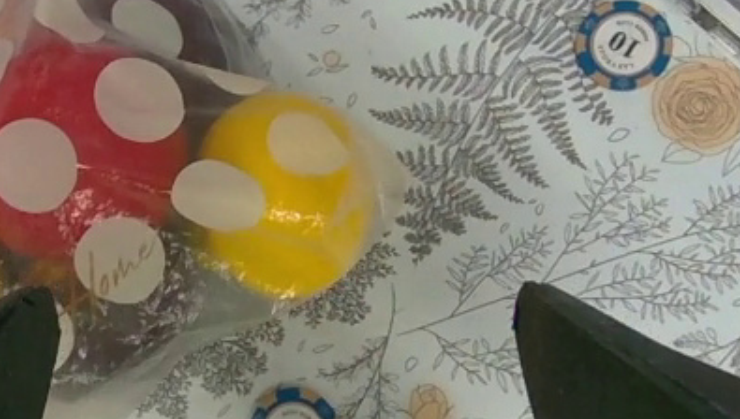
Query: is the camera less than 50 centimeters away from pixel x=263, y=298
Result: Yes
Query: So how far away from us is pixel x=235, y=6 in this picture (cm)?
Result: 37.8 centimeters
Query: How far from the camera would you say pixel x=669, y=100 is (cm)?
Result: 36.0 centimeters
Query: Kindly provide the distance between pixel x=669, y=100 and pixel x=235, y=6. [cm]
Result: 19.8 centimeters
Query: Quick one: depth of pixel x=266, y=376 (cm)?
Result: 35.9 centimeters
